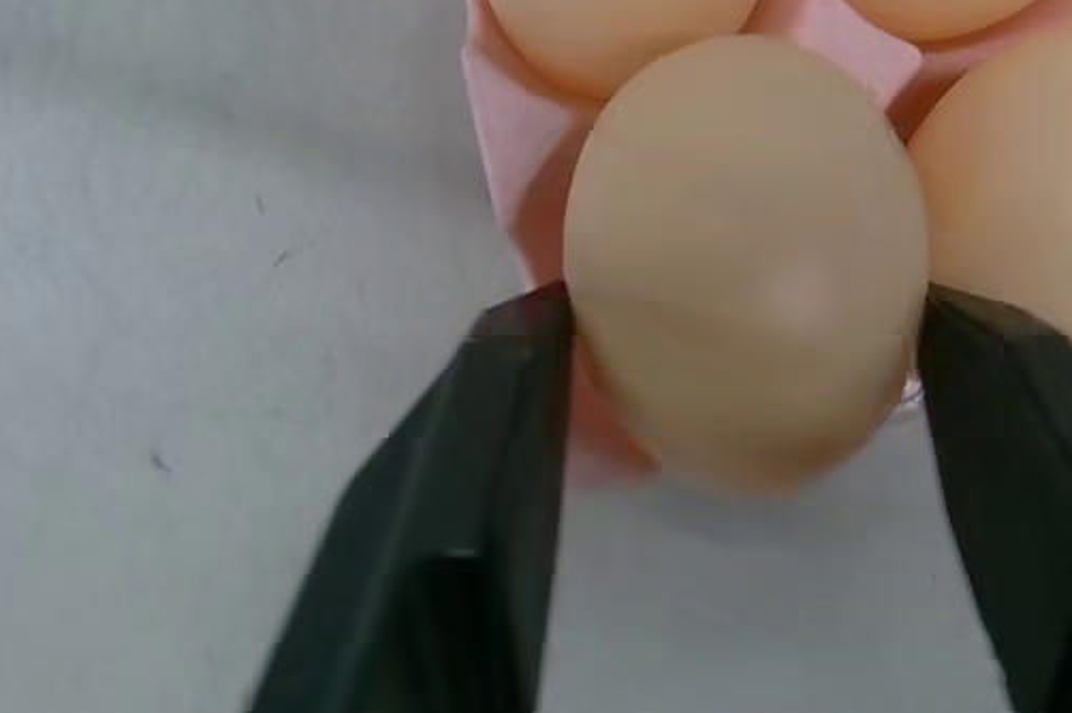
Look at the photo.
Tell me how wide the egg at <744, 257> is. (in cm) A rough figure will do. I'd say 4 cm.
